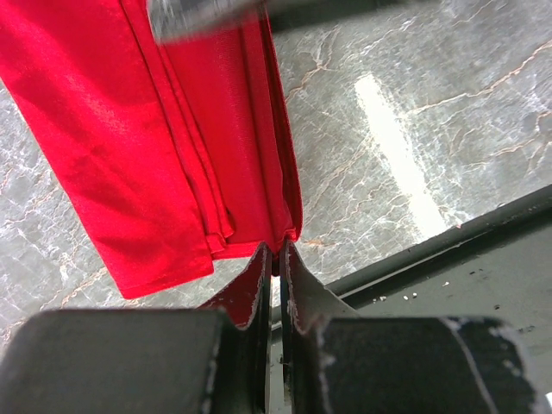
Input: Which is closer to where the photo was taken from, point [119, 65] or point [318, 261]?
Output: point [119, 65]
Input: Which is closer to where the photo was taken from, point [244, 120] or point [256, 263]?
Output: point [256, 263]
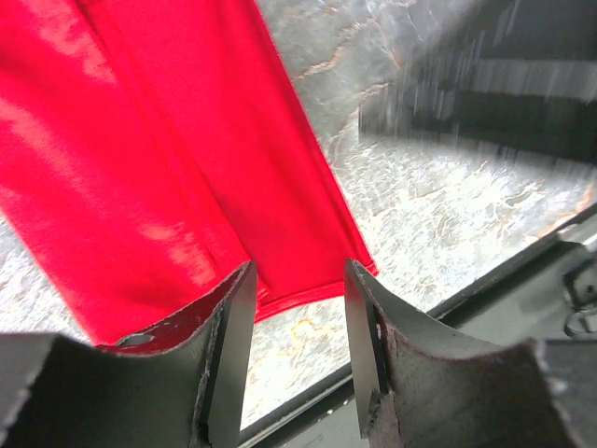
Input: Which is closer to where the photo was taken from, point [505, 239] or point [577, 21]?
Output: point [577, 21]
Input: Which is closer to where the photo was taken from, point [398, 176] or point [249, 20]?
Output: point [249, 20]
